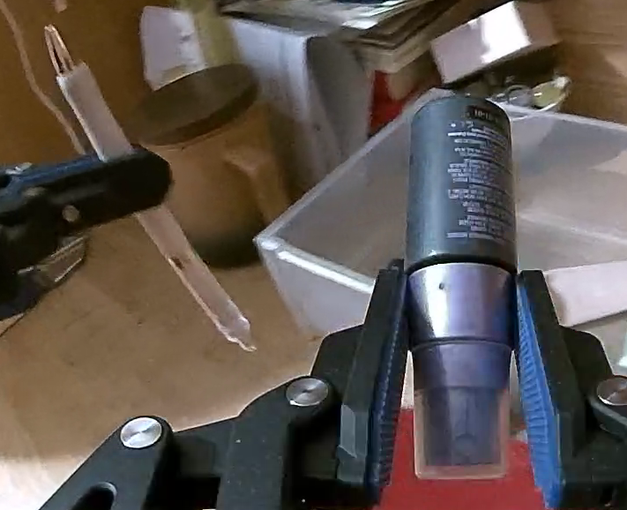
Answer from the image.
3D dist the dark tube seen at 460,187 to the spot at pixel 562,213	9.7 inches
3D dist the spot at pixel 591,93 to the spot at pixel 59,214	15.2 inches
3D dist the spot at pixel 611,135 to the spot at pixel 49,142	17.8 inches
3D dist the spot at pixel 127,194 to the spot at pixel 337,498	5.0 inches
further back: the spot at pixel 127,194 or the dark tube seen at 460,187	The spot at pixel 127,194
